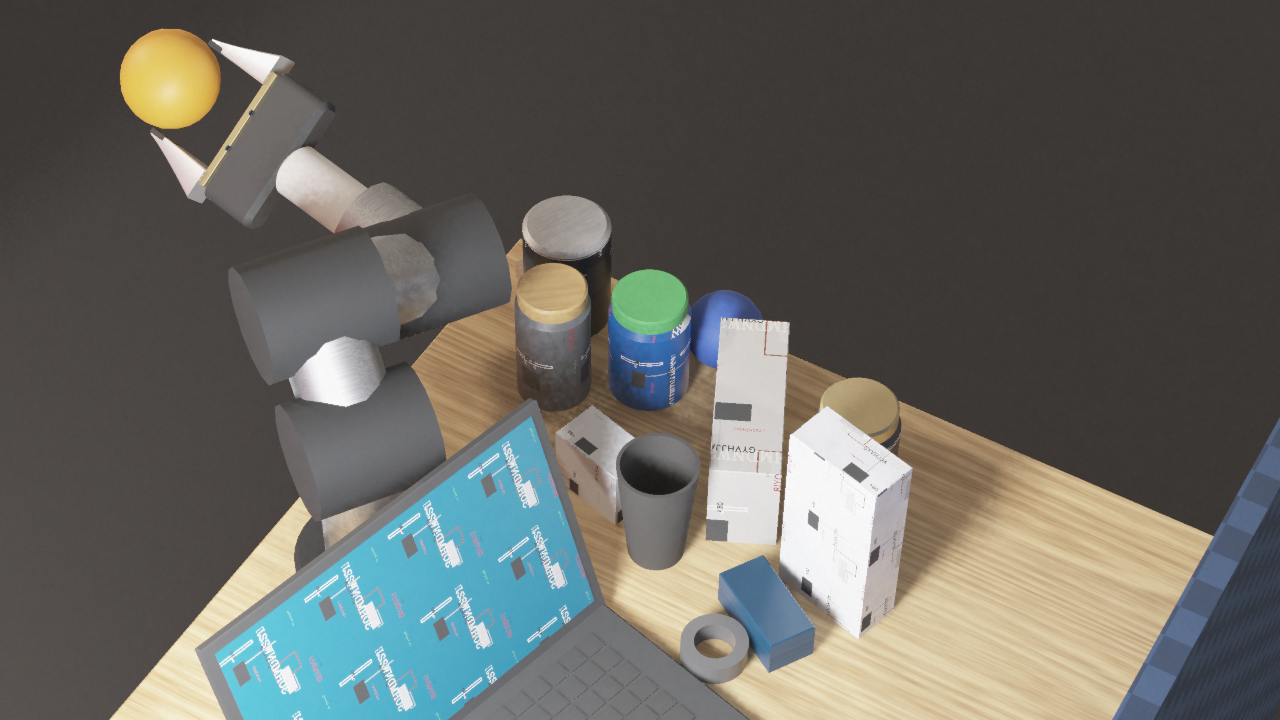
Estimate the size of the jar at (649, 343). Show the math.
Real size ~ 11.9 cm
Opposite edges: (649, 270), (649, 410)
Size in the image = 410 - 270 = 140 px
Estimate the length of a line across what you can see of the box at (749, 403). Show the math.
Real size ~ 18.3 cm
Opposite edges: (740, 542), (755, 320)
Size in the image = sqrt((755 - 740)**2 + (542 - 320)**2) = 223 px
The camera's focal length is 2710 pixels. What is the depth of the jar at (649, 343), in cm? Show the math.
Depth = focal length * real size / size in the image = 2710 * 11.9 / 140 = 230.3 cm
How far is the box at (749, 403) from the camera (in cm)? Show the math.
Depth = focal length * real size / size in the image = 2710 * 18.3 / 223 = 222.4 cm
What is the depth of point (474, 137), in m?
3.584
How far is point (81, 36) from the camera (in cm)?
370.8
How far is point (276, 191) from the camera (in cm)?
216.3
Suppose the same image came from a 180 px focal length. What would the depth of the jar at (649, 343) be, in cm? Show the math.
Depth = focal length * real size / size in the image = 180 * 11.9 / 140 = 15.3 cm
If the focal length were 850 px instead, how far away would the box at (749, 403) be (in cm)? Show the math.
Depth = focal length * real size / size in the image = 850 * 18.3 / 223 = 69.8 cm
